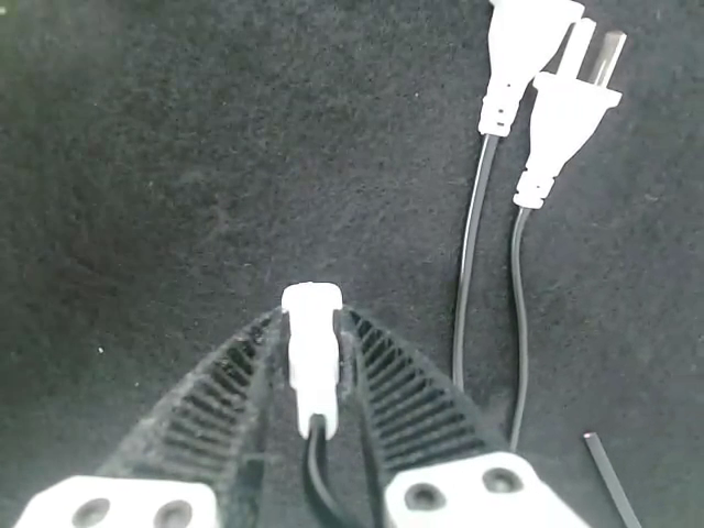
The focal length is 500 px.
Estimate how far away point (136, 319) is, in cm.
16.1
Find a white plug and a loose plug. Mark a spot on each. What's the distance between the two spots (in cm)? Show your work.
White plug: at (312, 369), depth ≈ 12.2 cm
Loose plug: at (573, 103), depth ≈ 14.6 cm
Gap across the image ≈ 10.3 cm
Depth gap = 14.6 - 12.2 = 2.4 cm
Total distance = √(gap across the image² + depth gap²) = √(10.3² + 2.4²) = 10.6 cm
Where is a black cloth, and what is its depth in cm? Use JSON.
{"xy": [164, 165], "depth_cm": 14.9}
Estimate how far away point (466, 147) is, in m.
0.154
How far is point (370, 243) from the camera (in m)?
0.159
